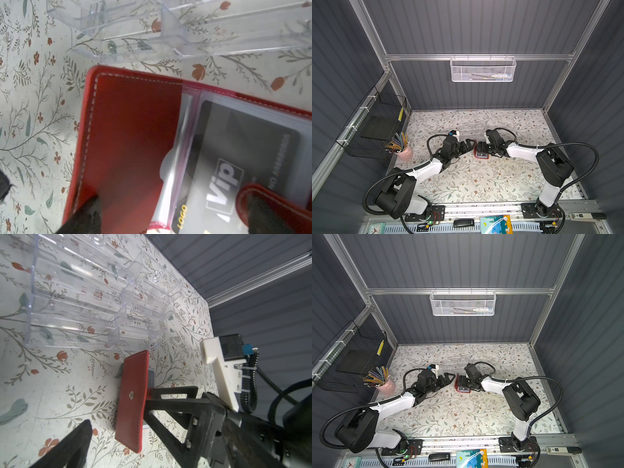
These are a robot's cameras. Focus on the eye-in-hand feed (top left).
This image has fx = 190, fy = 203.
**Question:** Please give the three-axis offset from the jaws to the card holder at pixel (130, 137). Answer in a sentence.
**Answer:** Move the gripper 25 mm to the left, 26 mm up and 19 mm forward.

